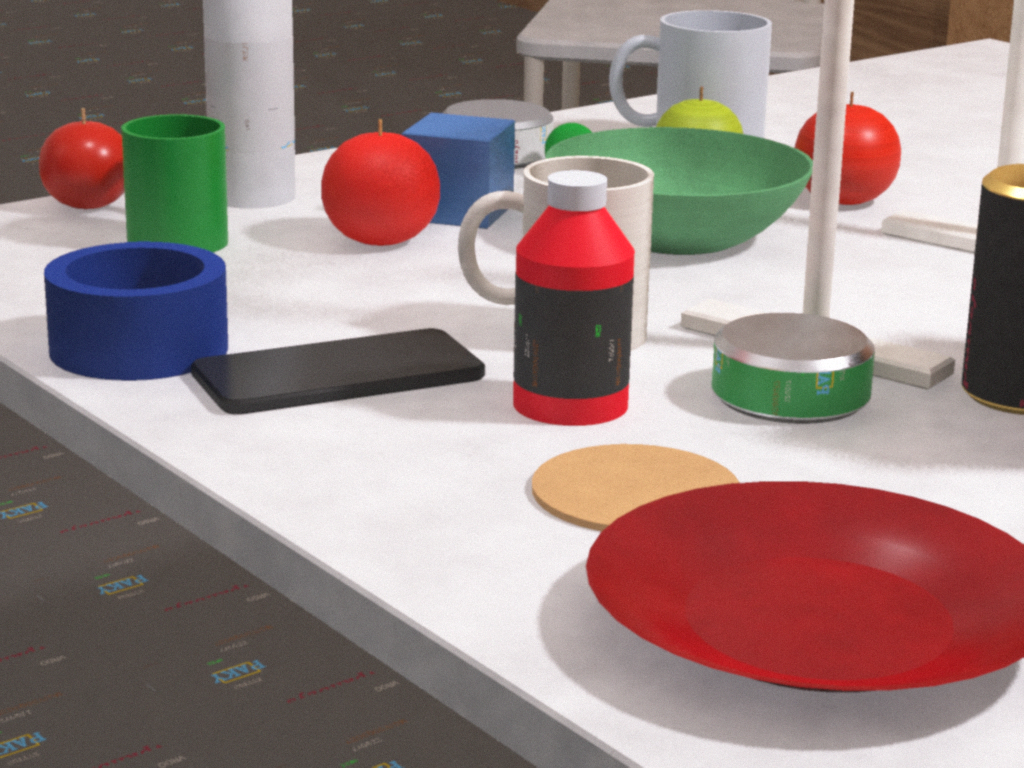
If you stretched a string from the plate at pixel (x=815, y=585) straight to the bottle at pixel (x=573, y=308), how long would it be?
(a) 15cm
(b) 34cm
(c) 22cm
Answer: (c)
please estimate depth for the plate at pixel (x=815, y=585)
(a) 90cm
(b) 64cm
Answer: (a)
Is the point at (x=11, y=738) farther from the camera than the bowl at pixel (x=704, y=174), or is it the other way around?
(a) the bowl at pixel (x=704, y=174)
(b) the point at (x=11, y=738)
Answer: (b)
is the point at (x=85, y=580) more distant from the lens than the bottle at pixel (x=573, y=308)
(a) Yes
(b) No
Answer: (a)
Check whether the distance from the camera to the point at (x=92, y=73) is below 400cm.
(a) Yes
(b) No
Answer: (b)
What distance is the point at (x=66, y=470) from the camera at?
(a) 268cm
(b) 442cm
Answer: (a)
Give the depth of the point at (x=598, y=495) relative to the camera.
(a) 99cm
(b) 46cm
Answer: (a)
